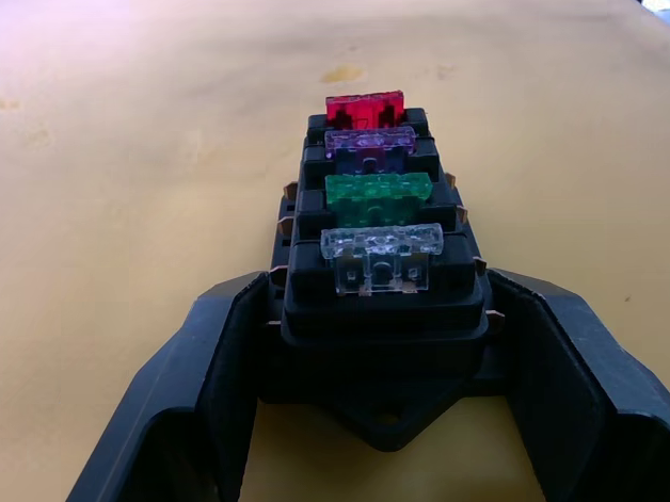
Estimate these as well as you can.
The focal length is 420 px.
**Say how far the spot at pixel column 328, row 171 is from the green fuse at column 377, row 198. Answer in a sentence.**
The segment joining the spot at pixel column 328, row 171 and the green fuse at column 377, row 198 has a length of 2.3 centimetres.

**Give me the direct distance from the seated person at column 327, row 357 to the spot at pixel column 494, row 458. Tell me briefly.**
I don't see a seated person.

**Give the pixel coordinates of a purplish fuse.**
column 371, row 140

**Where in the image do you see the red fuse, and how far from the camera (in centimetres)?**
column 365, row 107, 12.4 centimetres

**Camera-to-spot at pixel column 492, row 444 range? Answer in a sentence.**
The z-distance from the camera to the spot at pixel column 492, row 444 is 8.7 centimetres.

